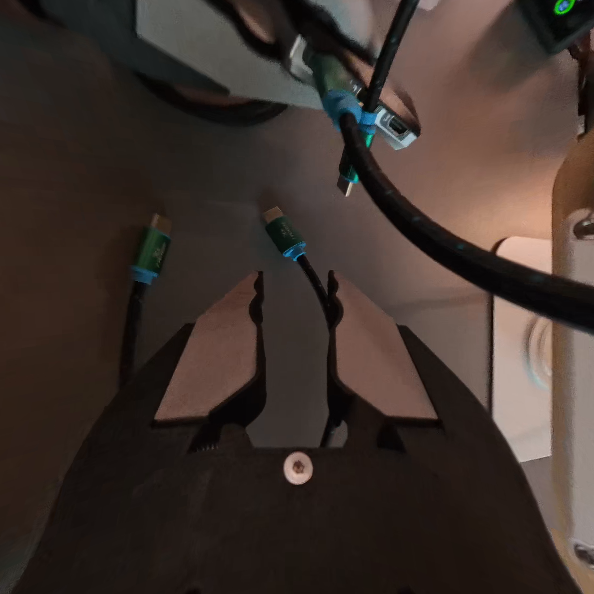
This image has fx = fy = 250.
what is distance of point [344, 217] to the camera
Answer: 8.1 in
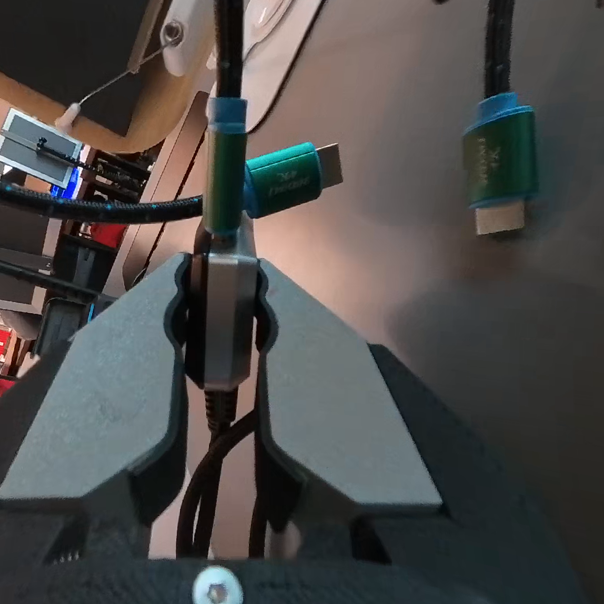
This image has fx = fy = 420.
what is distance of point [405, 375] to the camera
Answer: 3.6 in
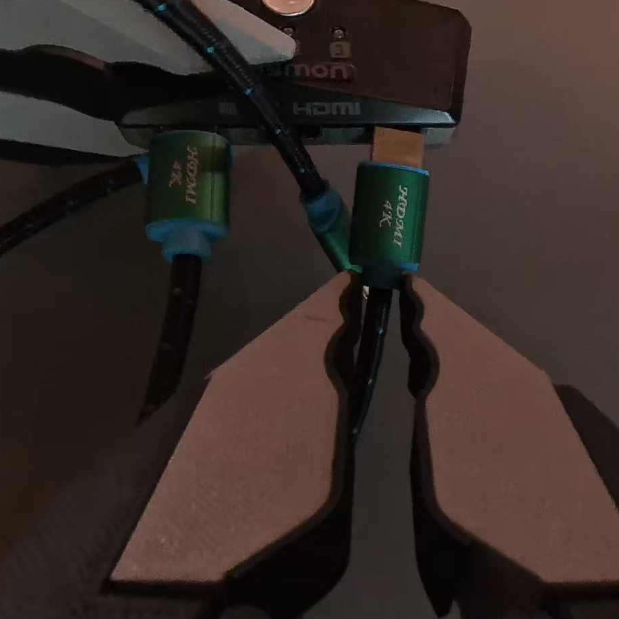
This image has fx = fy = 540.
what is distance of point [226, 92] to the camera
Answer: 5.6 in
